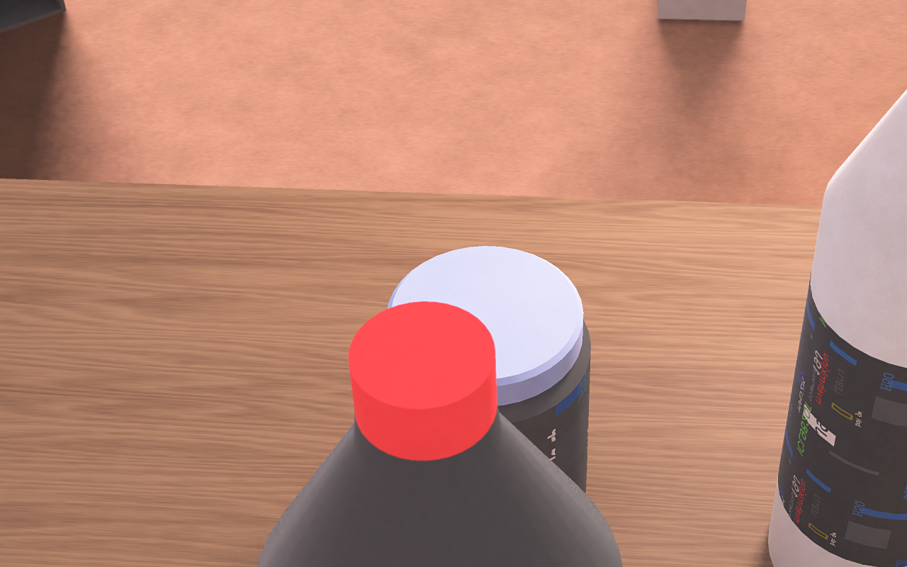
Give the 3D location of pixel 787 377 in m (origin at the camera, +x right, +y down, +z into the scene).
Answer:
(0.153, 0.043, 0.734)

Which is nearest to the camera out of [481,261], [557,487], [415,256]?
[557,487]

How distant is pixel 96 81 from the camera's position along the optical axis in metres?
2.264

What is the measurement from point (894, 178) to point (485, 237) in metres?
0.328

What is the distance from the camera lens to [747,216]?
0.813 metres

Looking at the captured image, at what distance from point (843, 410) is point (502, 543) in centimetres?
25.6

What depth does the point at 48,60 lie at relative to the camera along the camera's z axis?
7.560 feet

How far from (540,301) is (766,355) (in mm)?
169

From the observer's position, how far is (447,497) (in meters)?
0.334

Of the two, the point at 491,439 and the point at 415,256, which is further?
the point at 415,256

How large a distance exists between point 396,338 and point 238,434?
405 mm

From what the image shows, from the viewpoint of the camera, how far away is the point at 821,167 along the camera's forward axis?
2073 millimetres

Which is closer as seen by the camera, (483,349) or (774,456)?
(483,349)

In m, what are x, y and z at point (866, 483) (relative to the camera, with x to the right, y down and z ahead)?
(0.149, 0.072, 0.579)

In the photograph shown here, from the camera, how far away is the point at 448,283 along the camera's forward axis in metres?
0.629

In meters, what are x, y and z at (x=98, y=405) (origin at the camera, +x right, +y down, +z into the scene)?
(-0.163, 0.056, 0.737)

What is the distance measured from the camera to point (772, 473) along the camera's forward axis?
2.278 feet

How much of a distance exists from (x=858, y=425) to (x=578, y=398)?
0.111 meters

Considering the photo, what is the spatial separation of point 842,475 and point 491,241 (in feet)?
0.885

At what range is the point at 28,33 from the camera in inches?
92.68

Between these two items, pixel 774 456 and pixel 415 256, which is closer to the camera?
pixel 774 456

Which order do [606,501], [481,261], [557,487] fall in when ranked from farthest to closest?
[606,501], [481,261], [557,487]

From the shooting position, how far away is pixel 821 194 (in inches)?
80.16
